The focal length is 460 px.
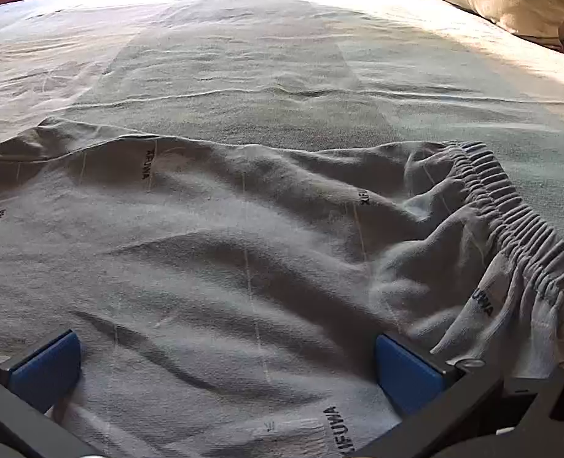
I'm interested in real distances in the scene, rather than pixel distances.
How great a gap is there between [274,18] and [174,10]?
0.20 m

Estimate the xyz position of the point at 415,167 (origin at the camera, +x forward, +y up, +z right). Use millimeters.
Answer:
(214, 29, 65)

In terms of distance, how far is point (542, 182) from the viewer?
0.24 metres

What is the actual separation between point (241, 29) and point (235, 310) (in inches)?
18.29

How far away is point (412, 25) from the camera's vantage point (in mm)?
597

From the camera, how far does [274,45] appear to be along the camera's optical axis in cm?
47.0

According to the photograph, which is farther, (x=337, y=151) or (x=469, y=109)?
(x=469, y=109)

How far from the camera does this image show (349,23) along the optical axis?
58.1 centimetres

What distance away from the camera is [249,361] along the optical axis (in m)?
0.14

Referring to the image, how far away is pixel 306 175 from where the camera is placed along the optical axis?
0.22 m

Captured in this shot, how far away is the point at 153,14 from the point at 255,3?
0.17 meters

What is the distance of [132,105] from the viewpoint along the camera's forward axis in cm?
33.0

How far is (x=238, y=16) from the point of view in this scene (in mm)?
605

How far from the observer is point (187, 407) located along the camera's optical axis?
12.8 cm

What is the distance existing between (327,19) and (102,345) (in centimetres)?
57.9

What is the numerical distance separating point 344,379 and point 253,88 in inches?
10.60

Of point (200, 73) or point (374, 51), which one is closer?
point (200, 73)

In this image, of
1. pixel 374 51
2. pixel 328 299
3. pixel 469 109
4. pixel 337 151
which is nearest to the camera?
pixel 328 299

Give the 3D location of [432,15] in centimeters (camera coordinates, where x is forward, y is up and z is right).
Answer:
(69.8, 36.5, 26.8)

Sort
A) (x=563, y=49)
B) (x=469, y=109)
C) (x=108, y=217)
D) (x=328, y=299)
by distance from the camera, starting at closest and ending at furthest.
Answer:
(x=328, y=299), (x=108, y=217), (x=469, y=109), (x=563, y=49)

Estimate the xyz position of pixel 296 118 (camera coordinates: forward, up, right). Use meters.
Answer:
(0.304, 0.075, 0.011)

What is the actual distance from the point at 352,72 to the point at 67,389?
0.36 meters

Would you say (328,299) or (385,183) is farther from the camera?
(385,183)
